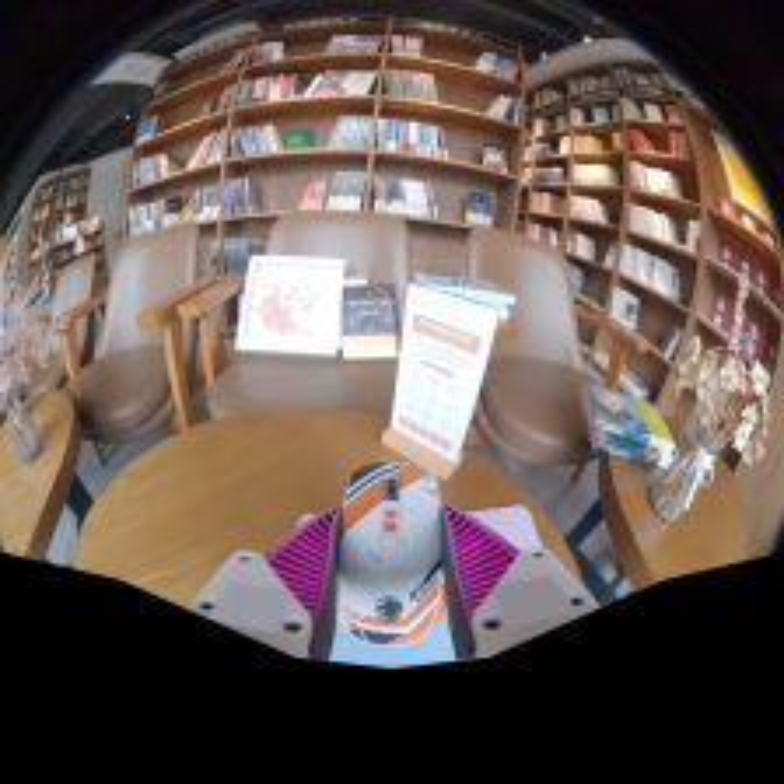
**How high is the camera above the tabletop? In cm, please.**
The camera is 28.0 cm above the tabletop.

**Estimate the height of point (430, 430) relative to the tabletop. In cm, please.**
Point (430, 430) is 4.4 cm above the tabletop.

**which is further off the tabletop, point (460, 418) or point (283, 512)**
Of point (460, 418) and point (283, 512), point (460, 418) is higher.

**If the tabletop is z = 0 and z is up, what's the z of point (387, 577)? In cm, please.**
Measured up from the tabletop, point (387, 577) is at 14.4 cm.

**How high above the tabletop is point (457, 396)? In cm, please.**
Point (457, 396) is 10.5 cm above the tabletop.

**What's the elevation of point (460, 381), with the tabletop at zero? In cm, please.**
Relative to the tabletop, the height of point (460, 381) is 12.4 cm.

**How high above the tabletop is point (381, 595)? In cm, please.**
Measured up from the tabletop, point (381, 595) is at 13.4 cm.

